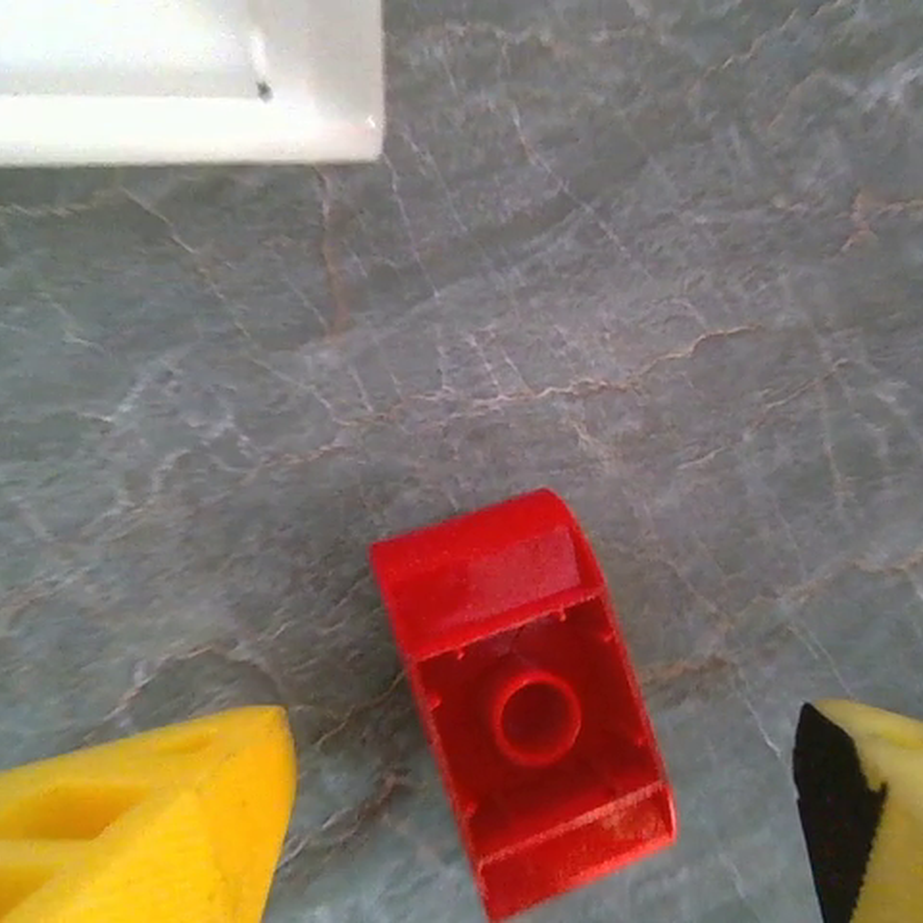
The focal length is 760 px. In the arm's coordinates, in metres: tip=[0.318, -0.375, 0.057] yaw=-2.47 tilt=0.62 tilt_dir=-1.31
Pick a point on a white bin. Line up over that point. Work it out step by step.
White bin: pixel (150, 77)
Going straight down, the gripper lands at: (503, 715)
Gap right in the image ≈ -0.048 m
Gap up in the image ≈ 0.083 m
Image right, in the arm's axes = (cos(yaw), sin(yaw)) = (cos(-2.47), sin(-2.47)) = (-0.783, -0.622)
Image up, in the arm's axes = (-sin(yaw), cos(yaw)) = (0.622, -0.783)
Move = gap right × image right + gap up × image up = -0.048 × (-0.783, -0.622) + 0.083 × (0.622, -0.783) = (0.089, -0.035) m
Goal = tip + move = (0.318, -0.375) + (0.089, -0.035) = (0.407, -0.410) m
Distance to move = √(0.089² + (-0.035)²) = 0.096 m
Lined up already (within 0.02 m)? 0.096 ≥ 0.02, so no
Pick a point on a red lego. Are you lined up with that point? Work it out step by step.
Red lego: pixel (527, 723)
Going straight down, the gripper lands at: (503, 715)
Gap right in the image ≈ 0.005 m
Gap up in the image ≈ -0.002 m
Image right, in the arm's axes = (cos(yaw), sin(yaw)) = (cos(-2.47), sin(-2.47)) = (-0.783, -0.622)
Image up, in the arm's axes = (-sin(yaw), cos(yaw)) = (0.622, -0.783)
Move = gap right × image right + gap up × image up = 0.005 × (-0.783, -0.622) + (-0.002) × (0.622, -0.783) = (-0.005, -0.002) m
Goal = tip + move = (0.318, -0.375) + (-0.005, -0.002) = (0.313, -0.377) m
Distance to move = √((-0.005)² + (-0.002)²) = 0.005 m
Lined up (within 0.02 m)? 0.005 < 0.02, so yes
